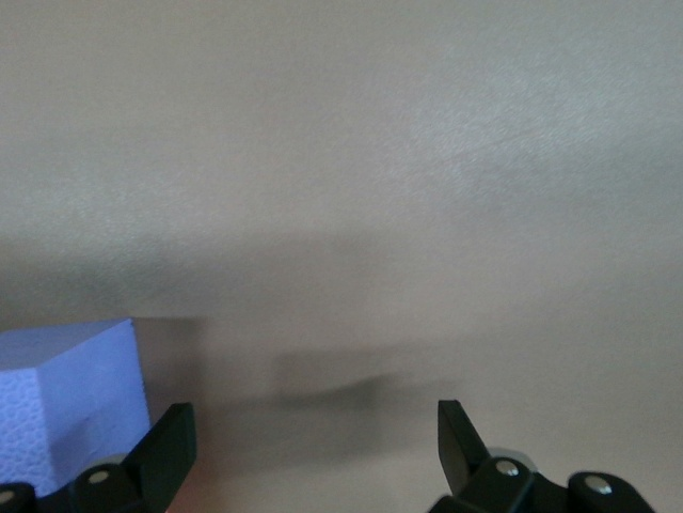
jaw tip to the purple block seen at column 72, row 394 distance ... 8.9 cm
